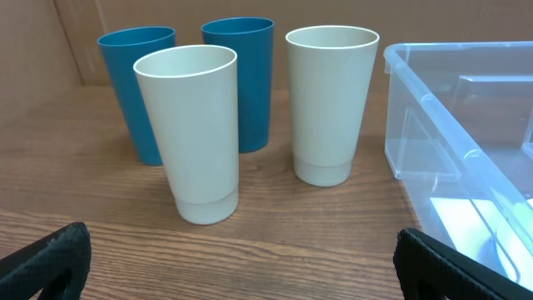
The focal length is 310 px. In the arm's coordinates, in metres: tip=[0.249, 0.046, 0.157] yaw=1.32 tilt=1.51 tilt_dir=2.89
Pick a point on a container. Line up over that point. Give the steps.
Container: pixel (465, 80)
Where the gripper would land: below the image
Offset right in the image ~ 0.263 m
Offset up in the image ~ 0.286 m
Image right, in the arm's axes = (cos(yaw), sin(yaw)) = (cos(1.32), sin(1.32)) = (0.248, 0.969)
Image up, in the arm's axes = (-sin(yaw), cos(yaw)) = (-0.969, 0.248)
Move = offset right * image right + offset up * image up = 0.263 * (0.248, 0.969) + 0.286 * (-0.969, 0.248) = (-0.212, 0.326) m
Goal = tip + move = (0.249, 0.046) + (-0.212, 0.326) = (0.037, 0.372) m
Length of the move = sqrt((-0.212)**2 + 0.326**2) = 0.389 m
Lined up already (within 0.02 m)? 0.389 >= 0.02, so no
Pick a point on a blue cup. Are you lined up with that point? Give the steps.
Blue cup: pixel (245, 42)
Where the gripper would land: below the image
Offset right in the image ~ 0.000 m
Offset up in the image ~ 0.286 m
Image right, in the arm's axes = (cos(yaw), sin(yaw)) = (cos(1.32), sin(1.32)) = (0.248, 0.969)
Image up, in the arm's axes = (-sin(yaw), cos(yaw)) = (-0.969, 0.248)
Move = offset right * image right + offset up * image up = 0.000 * (0.248, 0.969) + 0.286 * (-0.969, 0.248) = (-0.277, 0.071) m
Goal = tip + move = (0.249, 0.046) + (-0.277, 0.071) = (-0.028, 0.117) m
Length of the move = sqrt((-0.277)**2 + 0.071**2) = 0.286 m
Lined up (within 0.02 m)? 0.286 >= 0.02, so no
